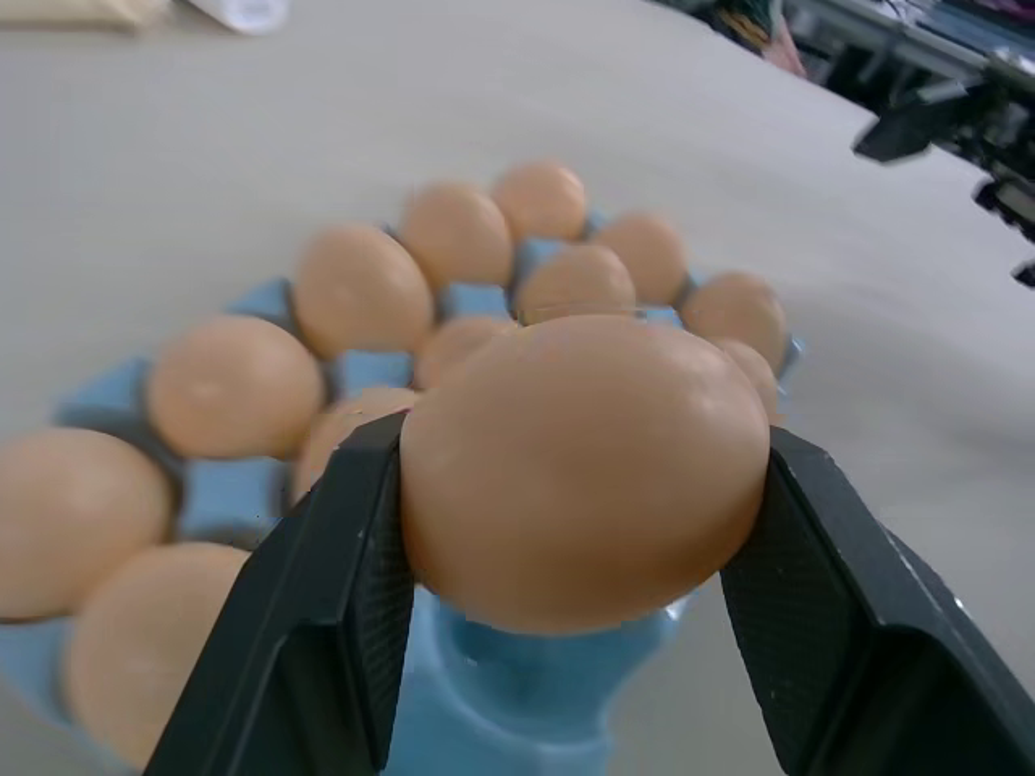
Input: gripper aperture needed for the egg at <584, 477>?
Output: around 44 mm
